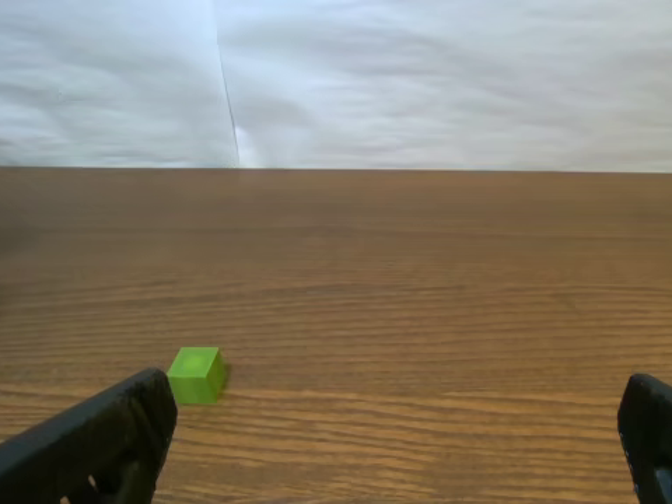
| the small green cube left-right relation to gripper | left |
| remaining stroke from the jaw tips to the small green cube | 144 millimetres |
